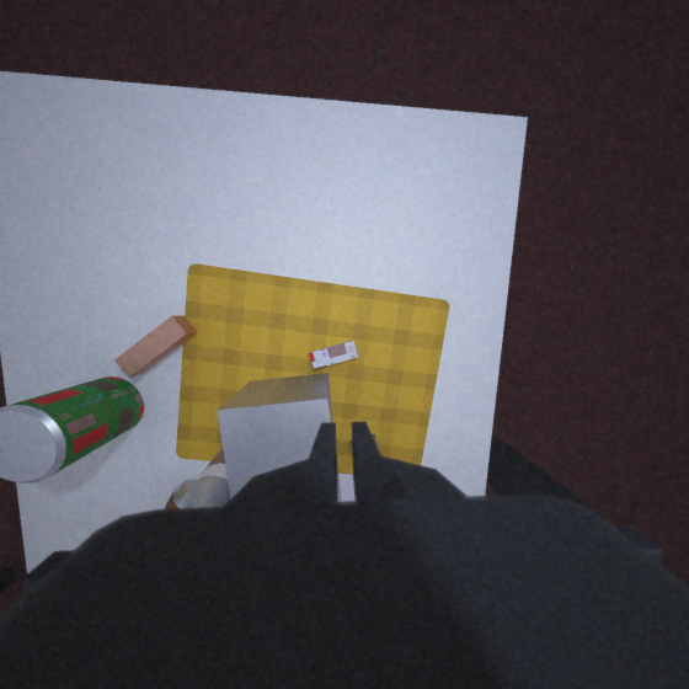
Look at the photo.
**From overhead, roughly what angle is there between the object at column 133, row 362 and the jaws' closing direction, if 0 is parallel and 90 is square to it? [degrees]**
35°.

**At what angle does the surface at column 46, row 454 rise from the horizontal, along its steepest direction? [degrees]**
0°.

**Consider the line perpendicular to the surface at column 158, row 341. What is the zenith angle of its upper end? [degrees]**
0°.

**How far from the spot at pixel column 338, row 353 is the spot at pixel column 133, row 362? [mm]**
241mm.

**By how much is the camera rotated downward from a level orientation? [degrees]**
82°.

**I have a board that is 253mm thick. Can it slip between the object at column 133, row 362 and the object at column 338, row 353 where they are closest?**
No.

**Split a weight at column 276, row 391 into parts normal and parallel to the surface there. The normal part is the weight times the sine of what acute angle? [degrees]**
0°.

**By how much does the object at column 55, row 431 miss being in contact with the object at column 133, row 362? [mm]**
20mm.

